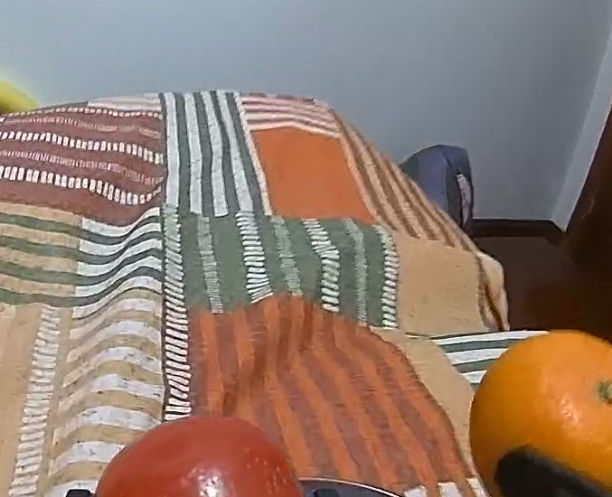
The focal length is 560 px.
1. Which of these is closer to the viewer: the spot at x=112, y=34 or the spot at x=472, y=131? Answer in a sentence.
It looks like the spot at x=112, y=34 is nearer.
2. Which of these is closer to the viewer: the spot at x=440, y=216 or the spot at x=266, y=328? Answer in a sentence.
It looks like the spot at x=266, y=328 is nearer.
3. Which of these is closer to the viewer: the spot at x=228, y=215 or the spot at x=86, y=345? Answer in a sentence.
It looks like the spot at x=86, y=345 is nearer.
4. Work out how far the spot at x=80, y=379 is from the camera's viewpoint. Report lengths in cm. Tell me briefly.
Roughly 30.9 centimetres from the viewpoint.
